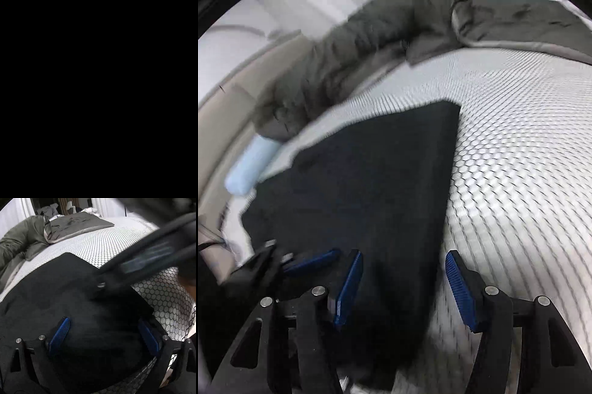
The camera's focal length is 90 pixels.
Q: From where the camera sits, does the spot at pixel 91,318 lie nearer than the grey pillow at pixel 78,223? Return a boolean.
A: True
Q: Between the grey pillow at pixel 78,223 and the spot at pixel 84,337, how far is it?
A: 0.738 m
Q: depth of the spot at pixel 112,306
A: 0.115 m
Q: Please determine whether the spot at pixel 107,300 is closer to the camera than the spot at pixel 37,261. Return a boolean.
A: True
